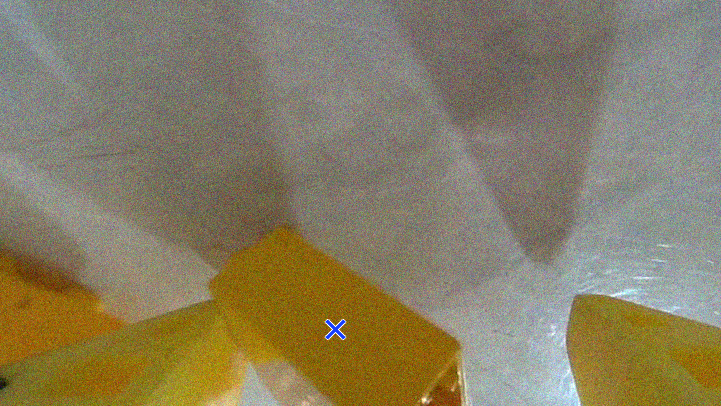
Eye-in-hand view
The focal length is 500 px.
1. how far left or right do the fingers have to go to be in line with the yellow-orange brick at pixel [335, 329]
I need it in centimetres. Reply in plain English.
Just about 1.1 cm to the left.
